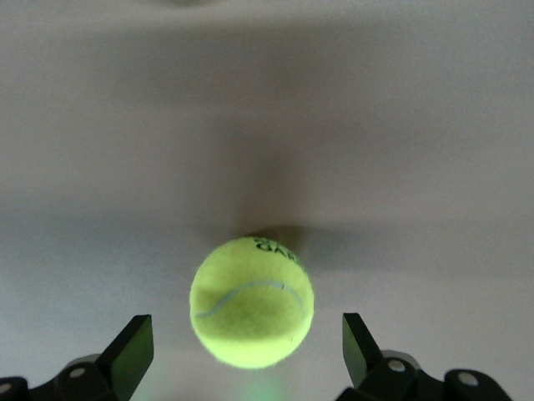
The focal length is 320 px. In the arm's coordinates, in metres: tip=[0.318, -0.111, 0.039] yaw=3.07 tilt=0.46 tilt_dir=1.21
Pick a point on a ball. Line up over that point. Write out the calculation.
Ball: pixel (252, 301)
Where the gripper would land: (247, 319)
Offset right in the picture ≈ 0.004 m
Offset up in the picture ≈ 0.022 m
Picture right, in the arm's axes = (cos(yaw), sin(yaw)) = (cos(3.07), sin(3.07)) = (-0.997, 0.072)
Picture up, in the arm's axes = (-sin(yaw), cos(yaw)) = (-0.072, -0.997)
Move = offset right × picture right + offset up × picture up = 0.004 × (-0.997, 0.072) + 0.022 × (-0.072, -0.997) = (-0.006, -0.022) m
Goal = tip + move = (0.318, -0.111) + (-0.006, -0.022) = (0.312, -0.133) m
Length of the move = √((-0.006)² + (-0.022)²) = 0.023 m
Lined up already (within 0.02 m)? 0.023 ≥ 0.02, so no
